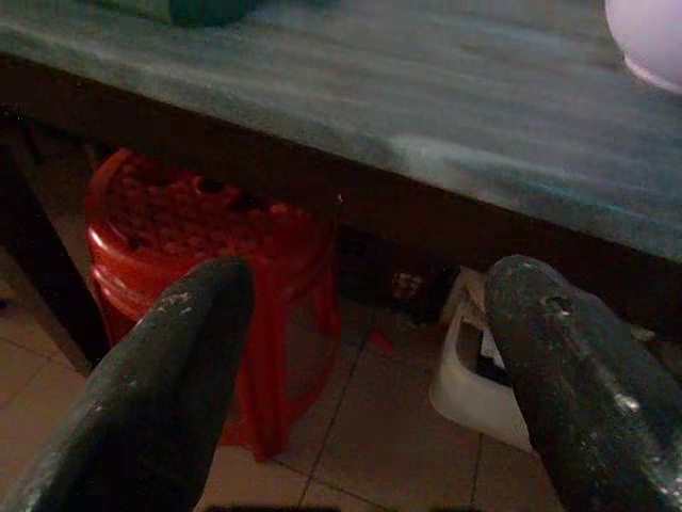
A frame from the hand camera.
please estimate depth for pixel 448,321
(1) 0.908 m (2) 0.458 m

(1)

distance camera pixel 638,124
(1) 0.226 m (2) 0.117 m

(1)

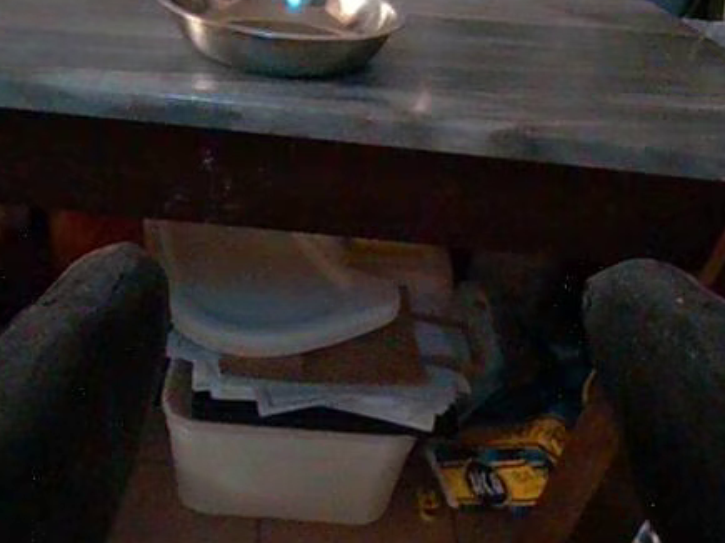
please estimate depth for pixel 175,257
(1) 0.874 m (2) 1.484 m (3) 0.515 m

(1)

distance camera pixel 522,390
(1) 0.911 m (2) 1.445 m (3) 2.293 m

(1)

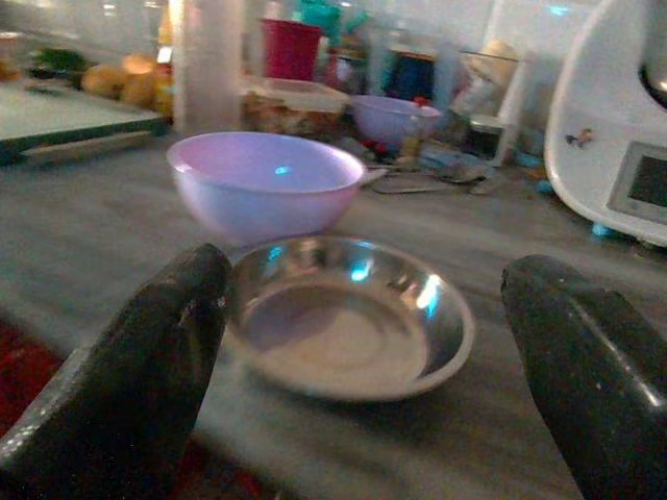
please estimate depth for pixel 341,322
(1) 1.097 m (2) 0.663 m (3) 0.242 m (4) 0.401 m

(3)

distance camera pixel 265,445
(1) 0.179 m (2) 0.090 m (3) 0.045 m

(1)

